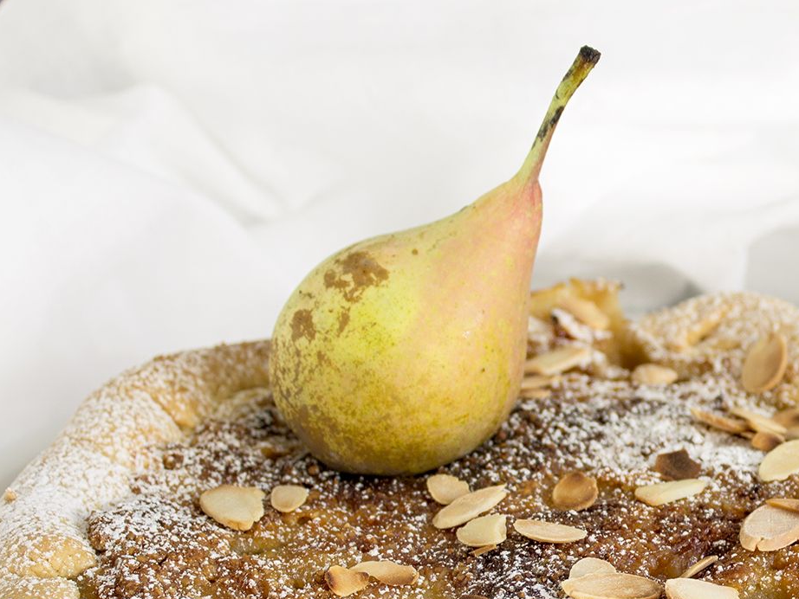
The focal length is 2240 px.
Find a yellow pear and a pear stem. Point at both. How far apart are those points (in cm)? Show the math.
Yellow pear: at (416, 329), depth: about 49.5 cm
Pear stem: at (556, 112), depth: about 50.0 cm
Offset across the image: about 5.8 cm
Depth offset = 50.0 - 49.5 = 0.5 cm
Straight-line distance = sqrt(offset across the image^2 + depth offset^2) = sqrt(5.8^2 + 0.5^2) = 5.8 cm
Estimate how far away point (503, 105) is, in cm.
65.4
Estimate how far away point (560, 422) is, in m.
0.53
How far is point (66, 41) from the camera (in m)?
0.67
